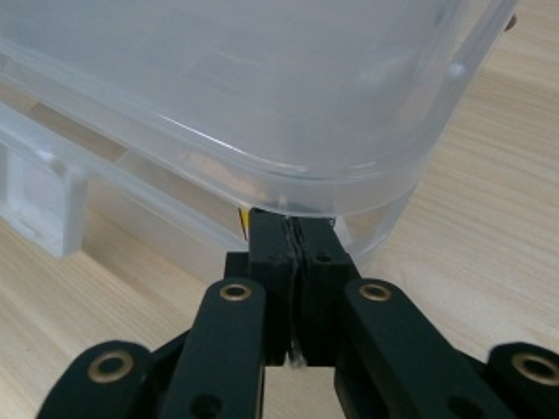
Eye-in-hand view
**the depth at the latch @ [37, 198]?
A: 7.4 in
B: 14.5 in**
A

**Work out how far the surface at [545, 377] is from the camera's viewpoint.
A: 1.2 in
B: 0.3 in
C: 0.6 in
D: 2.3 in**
D

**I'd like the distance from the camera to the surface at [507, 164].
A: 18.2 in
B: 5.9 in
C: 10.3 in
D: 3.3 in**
C

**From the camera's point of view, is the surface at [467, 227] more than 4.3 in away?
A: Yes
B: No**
A

